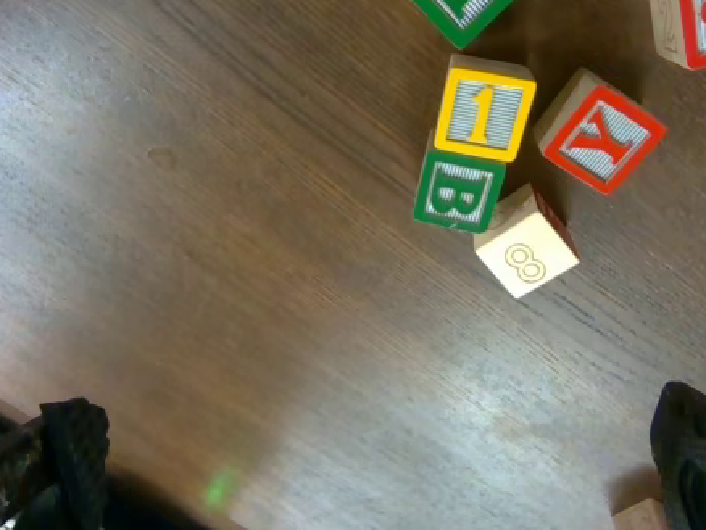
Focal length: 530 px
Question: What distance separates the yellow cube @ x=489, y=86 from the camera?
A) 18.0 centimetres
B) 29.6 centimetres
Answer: A

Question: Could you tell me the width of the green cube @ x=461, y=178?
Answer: 3.0 centimetres

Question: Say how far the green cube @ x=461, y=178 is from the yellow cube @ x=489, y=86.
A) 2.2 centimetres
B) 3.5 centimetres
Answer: B

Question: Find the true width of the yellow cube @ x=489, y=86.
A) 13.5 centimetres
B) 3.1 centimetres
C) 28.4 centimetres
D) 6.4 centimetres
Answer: B

